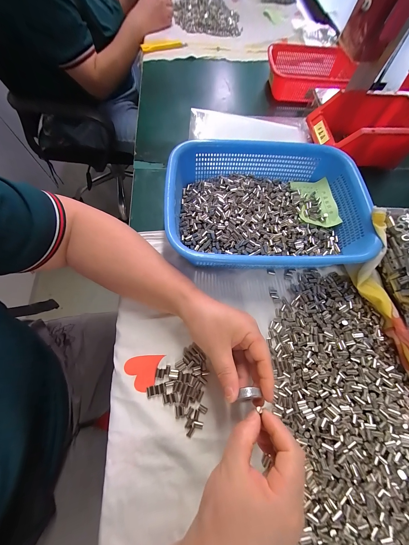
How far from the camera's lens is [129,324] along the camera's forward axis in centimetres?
27.5

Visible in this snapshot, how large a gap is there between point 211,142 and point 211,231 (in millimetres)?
145

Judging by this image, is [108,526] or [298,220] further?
[298,220]

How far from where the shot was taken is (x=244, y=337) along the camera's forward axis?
0.705 ft

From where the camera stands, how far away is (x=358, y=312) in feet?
0.93

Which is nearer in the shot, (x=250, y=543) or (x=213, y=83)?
(x=250, y=543)

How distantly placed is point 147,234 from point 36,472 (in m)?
0.33

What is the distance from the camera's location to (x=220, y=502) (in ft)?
0.52

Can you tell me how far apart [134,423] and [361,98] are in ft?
2.18

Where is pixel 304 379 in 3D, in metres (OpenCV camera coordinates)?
(0.126, 0.135, 0.256)

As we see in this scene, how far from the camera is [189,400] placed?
0.806 feet

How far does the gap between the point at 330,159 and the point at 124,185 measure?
49.72 inches

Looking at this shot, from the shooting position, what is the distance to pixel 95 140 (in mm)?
776

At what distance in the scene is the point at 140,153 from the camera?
0.40 metres

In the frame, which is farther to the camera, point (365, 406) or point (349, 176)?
point (349, 176)

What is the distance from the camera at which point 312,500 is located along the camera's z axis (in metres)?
0.21

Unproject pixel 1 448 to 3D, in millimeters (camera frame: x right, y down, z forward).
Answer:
(-191, 166, 191)

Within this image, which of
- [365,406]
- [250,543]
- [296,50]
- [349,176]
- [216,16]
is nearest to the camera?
[250,543]

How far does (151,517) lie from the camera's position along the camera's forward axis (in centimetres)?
20.4

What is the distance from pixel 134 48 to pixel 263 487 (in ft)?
3.21

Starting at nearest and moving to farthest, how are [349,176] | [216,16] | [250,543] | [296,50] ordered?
[250,543] → [349,176] → [296,50] → [216,16]

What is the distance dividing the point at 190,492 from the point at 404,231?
0.38 meters

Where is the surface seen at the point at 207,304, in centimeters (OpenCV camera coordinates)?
(0.3, 3.6, 22.9)
